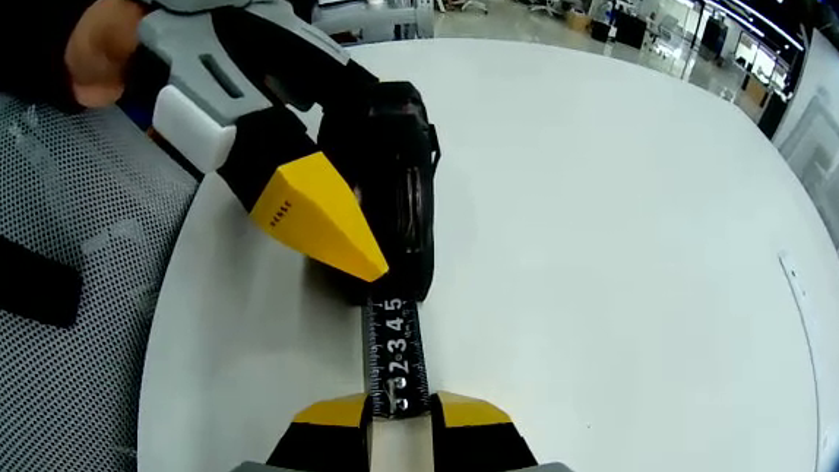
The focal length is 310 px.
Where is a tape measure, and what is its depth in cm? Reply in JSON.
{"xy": [396, 371], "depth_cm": 11.4}
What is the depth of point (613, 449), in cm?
9.6
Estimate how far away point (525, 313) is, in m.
0.144
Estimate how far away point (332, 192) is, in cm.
9.8
